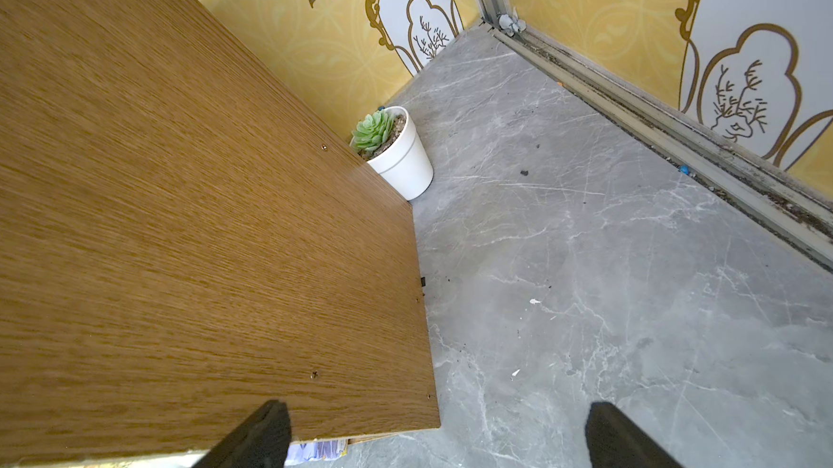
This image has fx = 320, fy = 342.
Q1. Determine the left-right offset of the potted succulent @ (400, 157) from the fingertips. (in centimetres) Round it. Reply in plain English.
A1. 4 cm to the left, approximately.

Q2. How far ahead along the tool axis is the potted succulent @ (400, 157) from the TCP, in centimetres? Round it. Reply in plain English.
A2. Close to 33 cm.

